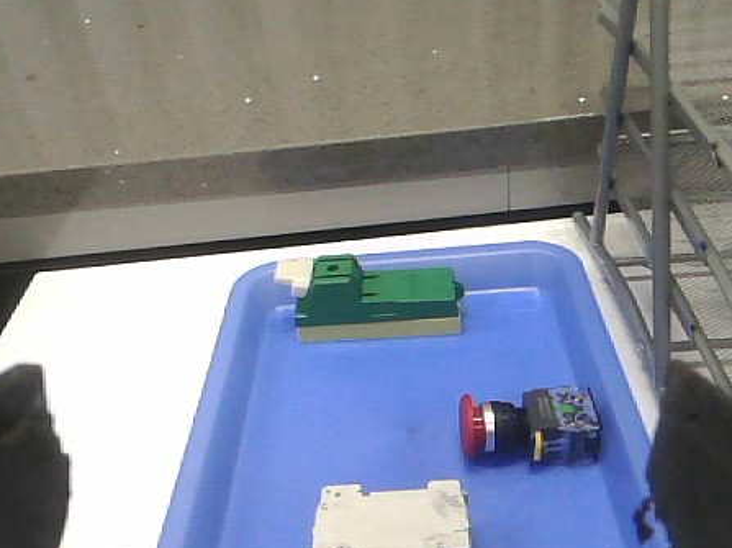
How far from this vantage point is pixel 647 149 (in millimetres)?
501

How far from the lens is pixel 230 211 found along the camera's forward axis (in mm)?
689

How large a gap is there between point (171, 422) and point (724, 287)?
0.345 meters

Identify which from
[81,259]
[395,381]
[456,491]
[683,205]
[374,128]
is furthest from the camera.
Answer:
[81,259]

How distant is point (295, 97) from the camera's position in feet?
2.410

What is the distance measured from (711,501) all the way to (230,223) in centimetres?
63.1

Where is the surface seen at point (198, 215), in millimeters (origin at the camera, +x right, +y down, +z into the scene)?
(-144, -51, 689)

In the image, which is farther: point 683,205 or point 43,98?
point 43,98

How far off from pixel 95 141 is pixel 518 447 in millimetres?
451

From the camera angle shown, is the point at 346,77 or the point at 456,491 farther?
the point at 346,77

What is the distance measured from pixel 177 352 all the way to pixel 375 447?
18.4cm

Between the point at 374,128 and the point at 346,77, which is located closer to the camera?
the point at 374,128

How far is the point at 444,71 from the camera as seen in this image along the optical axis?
74.8 centimetres

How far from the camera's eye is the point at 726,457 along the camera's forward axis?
0.278ft

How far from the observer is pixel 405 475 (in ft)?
1.544

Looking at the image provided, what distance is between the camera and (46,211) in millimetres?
682

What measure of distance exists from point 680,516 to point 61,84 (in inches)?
33.40

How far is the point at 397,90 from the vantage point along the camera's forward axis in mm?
723

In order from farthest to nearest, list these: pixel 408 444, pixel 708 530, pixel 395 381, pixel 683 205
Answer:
1. pixel 395 381
2. pixel 408 444
3. pixel 683 205
4. pixel 708 530

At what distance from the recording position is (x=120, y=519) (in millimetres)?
468

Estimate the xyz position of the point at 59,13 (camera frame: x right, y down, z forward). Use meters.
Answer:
(-0.408, -0.347, 1.068)

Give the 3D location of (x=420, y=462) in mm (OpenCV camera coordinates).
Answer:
(32, 111, 478)
